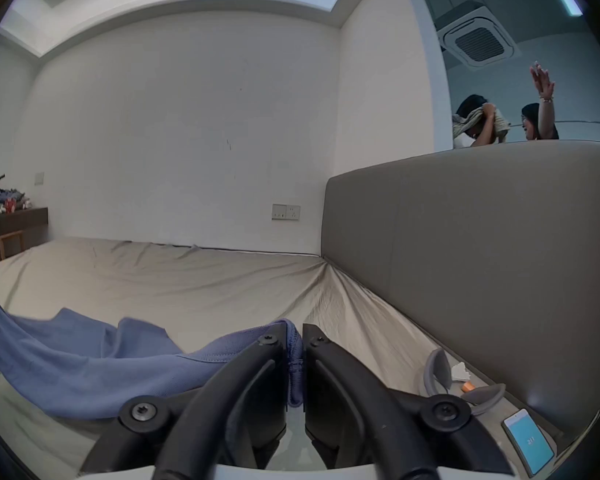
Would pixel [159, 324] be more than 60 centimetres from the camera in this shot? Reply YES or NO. NO
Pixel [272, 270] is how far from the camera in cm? 92.3 centimetres
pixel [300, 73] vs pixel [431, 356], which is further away Pixel [300, 73]
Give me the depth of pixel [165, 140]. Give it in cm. 101.5 centimetres
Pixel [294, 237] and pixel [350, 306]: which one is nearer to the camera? Pixel [350, 306]
